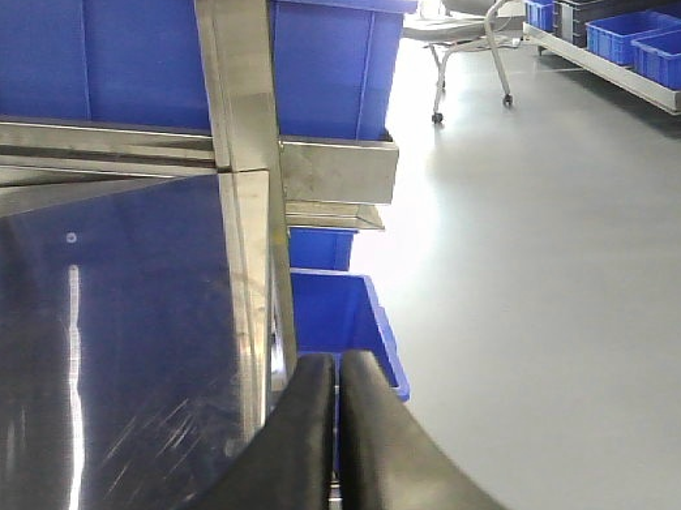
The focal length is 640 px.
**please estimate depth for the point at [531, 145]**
3029 millimeters or so.

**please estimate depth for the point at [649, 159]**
2821 millimeters or so.

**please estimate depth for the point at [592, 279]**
1972 millimeters or so.

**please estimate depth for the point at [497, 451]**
1387 millimeters or so.

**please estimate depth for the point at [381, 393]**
99 millimeters or so.

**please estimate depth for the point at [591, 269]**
2026 millimeters or so.

